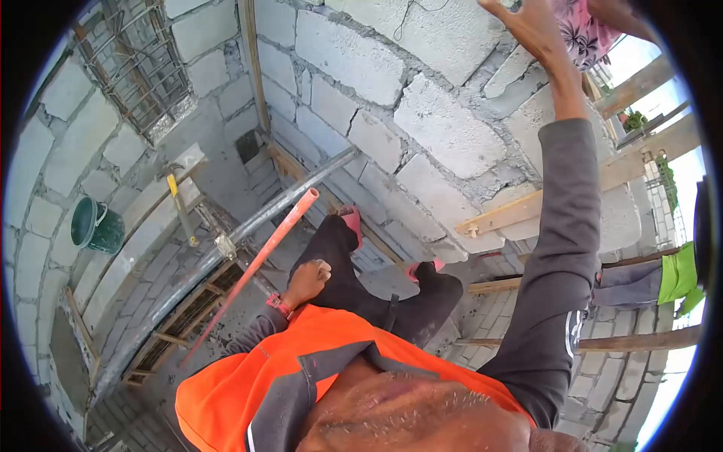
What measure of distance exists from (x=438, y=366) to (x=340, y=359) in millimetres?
131

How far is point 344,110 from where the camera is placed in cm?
67.3

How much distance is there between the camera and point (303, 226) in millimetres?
2470

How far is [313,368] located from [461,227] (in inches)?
25.20

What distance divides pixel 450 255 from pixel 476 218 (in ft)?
1.07

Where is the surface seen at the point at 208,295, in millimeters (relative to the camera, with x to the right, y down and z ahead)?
(-1524, 617, 1934)

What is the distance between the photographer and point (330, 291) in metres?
0.67

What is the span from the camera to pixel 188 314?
181.4 cm

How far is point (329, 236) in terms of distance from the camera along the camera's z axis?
785mm

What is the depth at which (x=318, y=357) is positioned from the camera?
0.633 feet

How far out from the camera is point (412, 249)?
1168 millimetres

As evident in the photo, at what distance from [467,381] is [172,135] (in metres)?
1.20

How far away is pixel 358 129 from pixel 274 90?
0.51 metres

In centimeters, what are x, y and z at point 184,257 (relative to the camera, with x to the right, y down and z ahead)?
(-150.6, 20.0, 157.9)

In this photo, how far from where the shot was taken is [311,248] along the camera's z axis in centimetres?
76.1

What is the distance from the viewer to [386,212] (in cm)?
102.3

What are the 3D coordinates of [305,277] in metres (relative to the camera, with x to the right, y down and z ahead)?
(-0.126, 0.101, 0.529)
